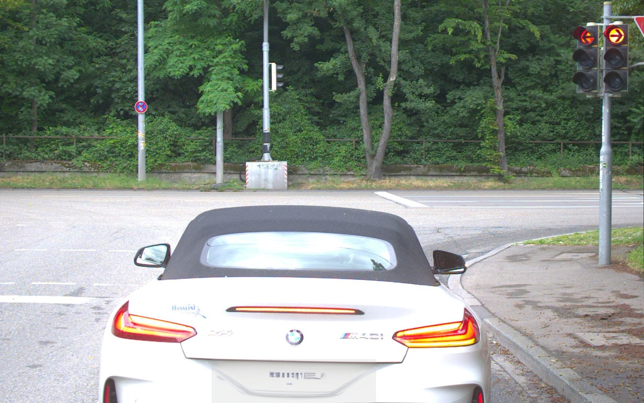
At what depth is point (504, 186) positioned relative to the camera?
39685 mm

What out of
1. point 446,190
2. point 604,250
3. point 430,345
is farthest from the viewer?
point 446,190

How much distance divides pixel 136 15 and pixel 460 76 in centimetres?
1261

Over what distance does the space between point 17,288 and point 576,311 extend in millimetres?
6242

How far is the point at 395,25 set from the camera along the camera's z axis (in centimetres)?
4057

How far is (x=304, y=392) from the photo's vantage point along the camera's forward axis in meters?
4.80

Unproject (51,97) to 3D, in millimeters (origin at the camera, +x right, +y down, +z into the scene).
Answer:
(-9481, -3510, 40553)

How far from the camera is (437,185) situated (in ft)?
130

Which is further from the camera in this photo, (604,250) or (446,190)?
(446,190)

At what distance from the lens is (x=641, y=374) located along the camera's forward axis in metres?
8.25

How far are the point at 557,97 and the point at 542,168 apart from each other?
2554 mm

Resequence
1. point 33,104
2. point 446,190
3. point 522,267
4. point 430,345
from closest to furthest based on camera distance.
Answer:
point 430,345
point 522,267
point 446,190
point 33,104

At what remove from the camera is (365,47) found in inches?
1600

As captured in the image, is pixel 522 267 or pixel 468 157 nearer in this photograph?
pixel 522 267

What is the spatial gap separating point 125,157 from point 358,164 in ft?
27.3

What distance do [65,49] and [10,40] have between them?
193 centimetres

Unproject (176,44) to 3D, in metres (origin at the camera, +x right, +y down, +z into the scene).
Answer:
(-5.12, -5.43, 41.05)

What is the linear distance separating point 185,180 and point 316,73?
680cm

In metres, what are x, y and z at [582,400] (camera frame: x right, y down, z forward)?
(1.69, 1.30, 7.41)

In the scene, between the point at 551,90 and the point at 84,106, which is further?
the point at 84,106

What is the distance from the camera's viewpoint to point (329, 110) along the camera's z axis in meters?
42.9

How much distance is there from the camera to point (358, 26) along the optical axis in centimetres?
4015

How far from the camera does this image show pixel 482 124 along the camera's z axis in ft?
136
